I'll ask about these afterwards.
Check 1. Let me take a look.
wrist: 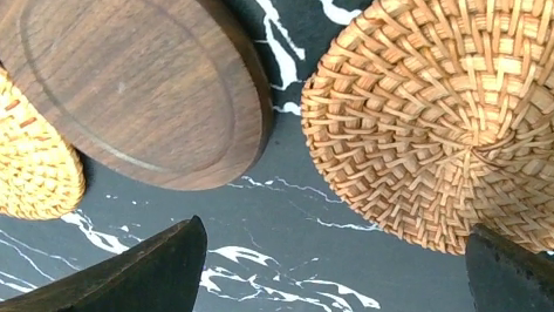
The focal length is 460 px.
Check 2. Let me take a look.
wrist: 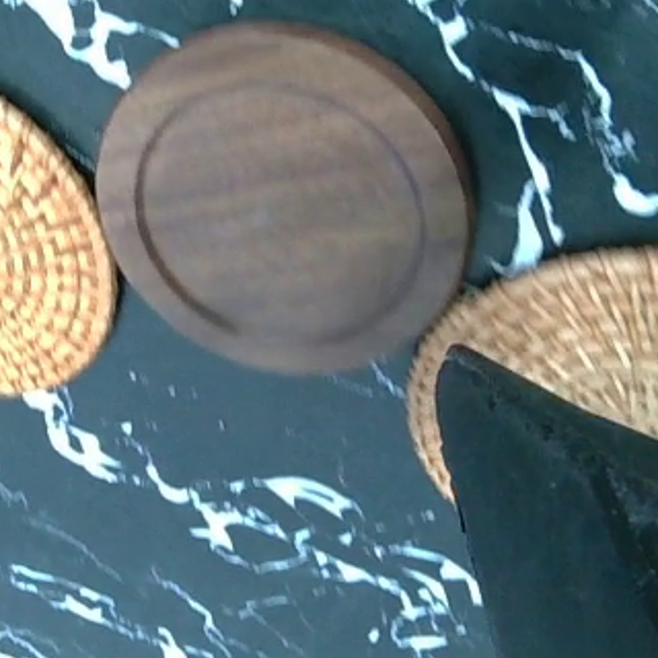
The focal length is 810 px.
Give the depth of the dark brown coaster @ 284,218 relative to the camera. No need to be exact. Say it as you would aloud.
Nineteen centimetres
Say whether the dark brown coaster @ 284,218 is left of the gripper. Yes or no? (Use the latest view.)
No
